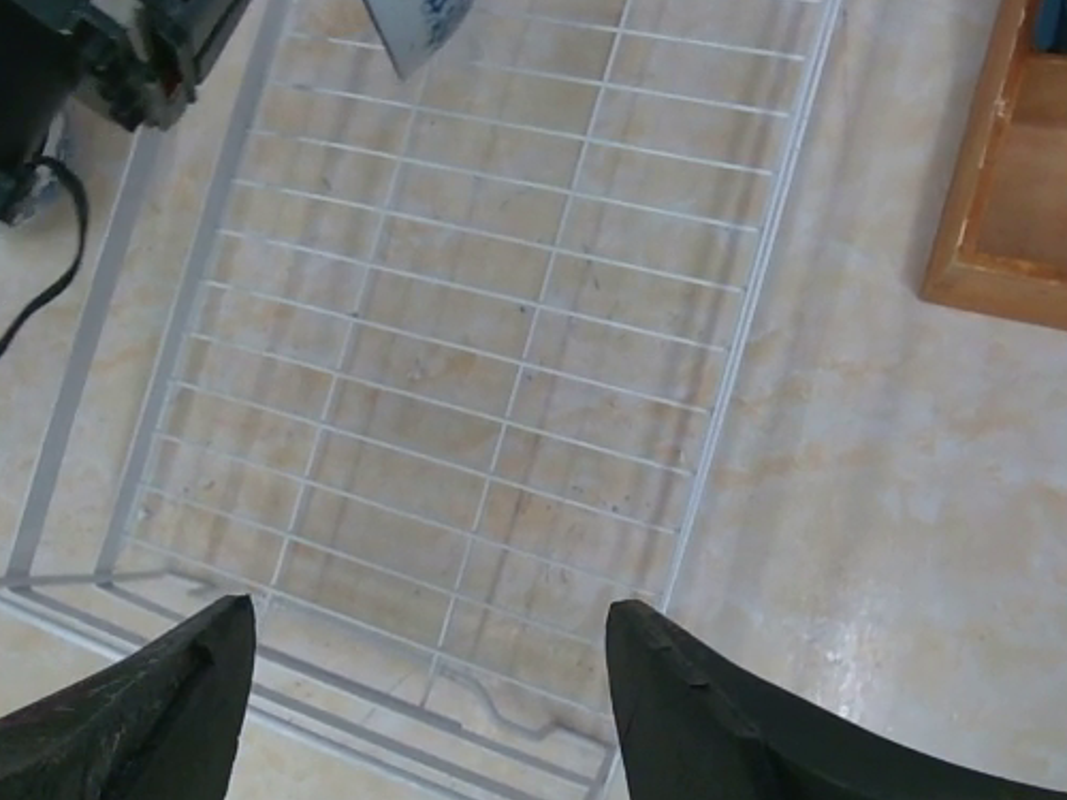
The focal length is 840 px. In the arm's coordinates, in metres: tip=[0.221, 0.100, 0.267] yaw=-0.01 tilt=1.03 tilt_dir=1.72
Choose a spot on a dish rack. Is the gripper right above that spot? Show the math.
Dish rack: pixel (438, 400)
Spot straight below the gripper: (577, 596)
Gap right in the image ≈ -0.068 m
Gap up in the image ≈ 0.098 m
Image right, in the arm's axes = (cos(yaw), sin(yaw)) = (cos(-0.01), sin(-0.01)) = (1.000, -0.010)
Image up, in the arm's axes = (-sin(yaw), cos(yaw)) = (0.010, 1.000)
Move = gap right · image right + gap up · image up = -0.068 · (1.000, -0.010) + 0.098 · (0.010, 1.000) = (-0.067, 0.099) m
Target = tip + move = (0.221, 0.100) + (-0.067, 0.099) = (0.154, 0.199) m
Distance to move = √((-0.067)² + 0.099²) = 0.120 m
Lined up (within 0.02 m)? 0.120 ≥ 0.02, so no
